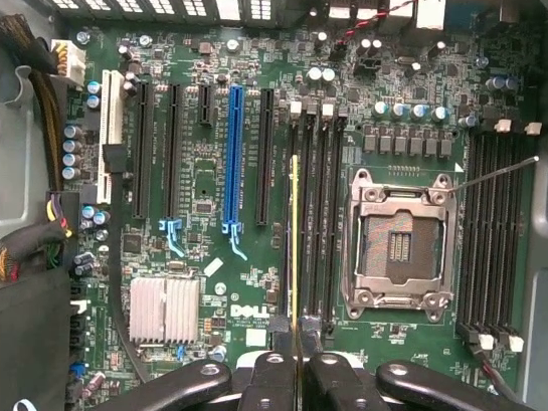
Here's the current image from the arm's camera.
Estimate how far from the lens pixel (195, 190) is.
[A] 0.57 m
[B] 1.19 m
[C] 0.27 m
C
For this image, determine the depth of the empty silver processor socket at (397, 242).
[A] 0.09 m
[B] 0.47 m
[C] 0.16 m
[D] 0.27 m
D
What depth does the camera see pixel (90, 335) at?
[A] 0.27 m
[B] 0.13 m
A
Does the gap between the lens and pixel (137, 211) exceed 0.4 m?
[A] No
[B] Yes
A
